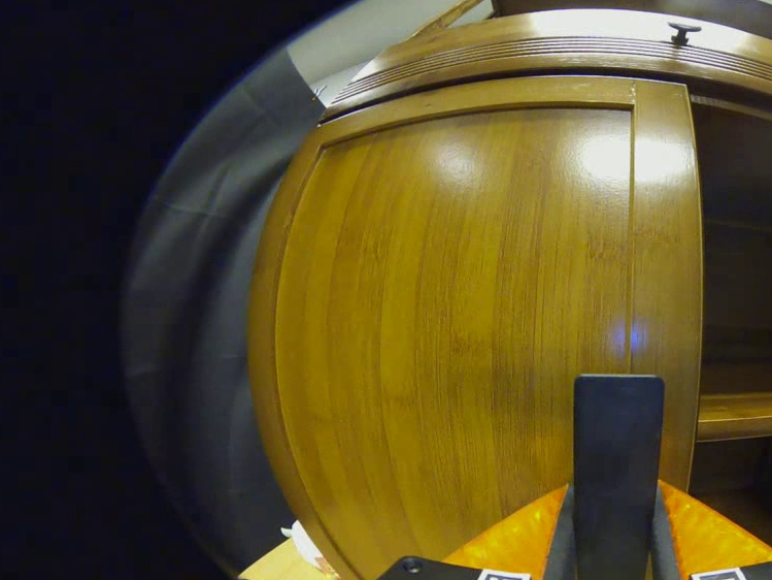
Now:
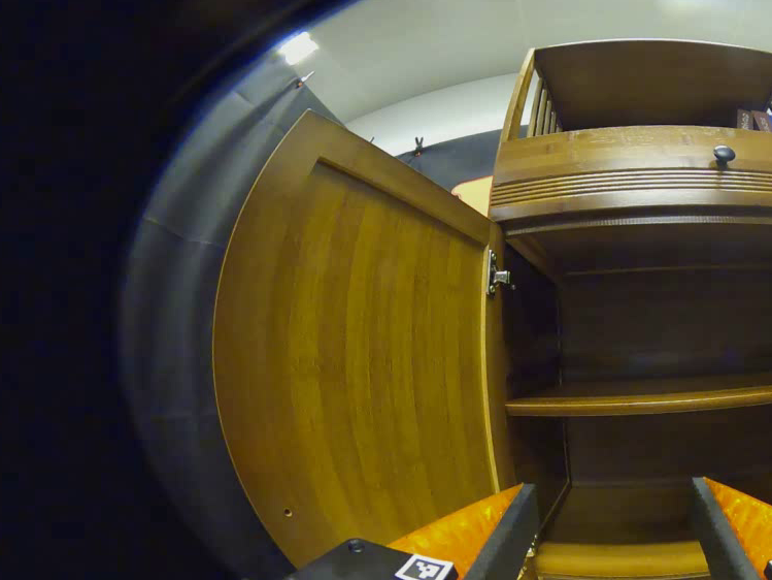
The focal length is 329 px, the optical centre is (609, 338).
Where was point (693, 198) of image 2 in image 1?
[634, 64]
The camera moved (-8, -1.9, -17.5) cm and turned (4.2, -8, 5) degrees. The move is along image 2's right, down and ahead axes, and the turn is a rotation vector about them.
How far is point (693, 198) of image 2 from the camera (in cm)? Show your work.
In image 1: (634, 64)
Lens distortion: too large to triangulate
Depth ≈ 32.9 cm
